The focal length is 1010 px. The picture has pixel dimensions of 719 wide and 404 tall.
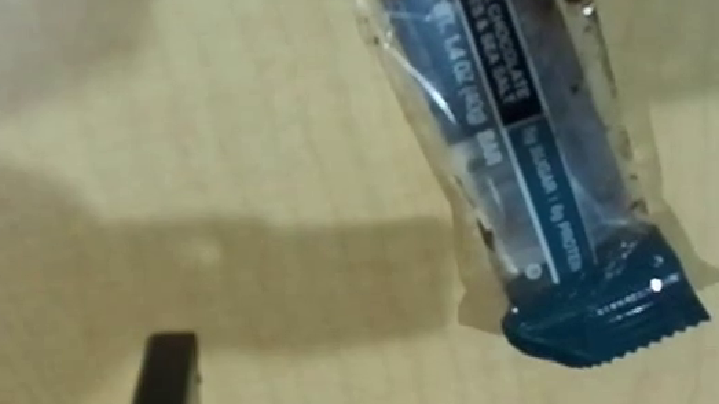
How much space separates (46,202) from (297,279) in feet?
0.213

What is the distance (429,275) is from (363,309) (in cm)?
1.9

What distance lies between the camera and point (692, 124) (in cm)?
23.5

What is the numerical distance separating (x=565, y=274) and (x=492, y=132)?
40 mm

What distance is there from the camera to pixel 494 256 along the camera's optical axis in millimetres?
242

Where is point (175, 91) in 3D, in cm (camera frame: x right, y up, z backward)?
(-4.2, 2.5, -23.1)

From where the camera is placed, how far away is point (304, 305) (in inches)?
10.06

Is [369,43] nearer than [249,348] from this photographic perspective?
Yes

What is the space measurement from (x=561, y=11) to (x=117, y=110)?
10.1 centimetres

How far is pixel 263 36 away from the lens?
0.226 meters

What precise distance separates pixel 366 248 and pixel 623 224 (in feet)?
0.198

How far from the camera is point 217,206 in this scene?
0.244 meters

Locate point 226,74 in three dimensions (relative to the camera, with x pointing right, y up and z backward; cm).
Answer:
(-3.0, 2.9, -23.0)

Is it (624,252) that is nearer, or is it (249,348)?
(624,252)

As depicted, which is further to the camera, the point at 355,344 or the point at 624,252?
the point at 355,344

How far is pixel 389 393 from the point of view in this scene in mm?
267

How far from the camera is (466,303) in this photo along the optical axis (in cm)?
25.5

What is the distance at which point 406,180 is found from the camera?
0.791ft

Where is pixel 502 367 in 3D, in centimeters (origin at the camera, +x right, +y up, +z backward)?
(3.7, -4.3, -26.4)

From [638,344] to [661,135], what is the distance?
50 millimetres

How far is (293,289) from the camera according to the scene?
0.254m
